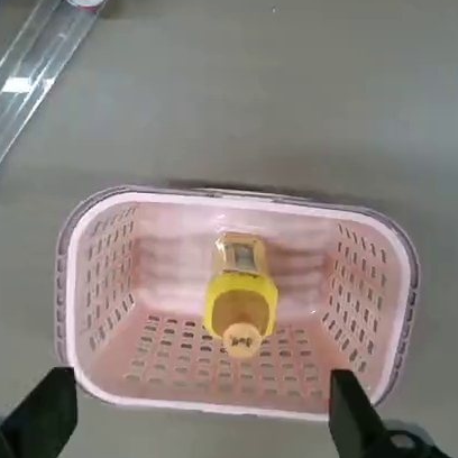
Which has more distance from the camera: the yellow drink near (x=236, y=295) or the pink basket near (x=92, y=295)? pink basket
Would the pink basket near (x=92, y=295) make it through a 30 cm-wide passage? yes
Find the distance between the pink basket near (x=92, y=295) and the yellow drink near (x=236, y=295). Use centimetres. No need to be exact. 15
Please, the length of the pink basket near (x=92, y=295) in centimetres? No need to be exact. 30
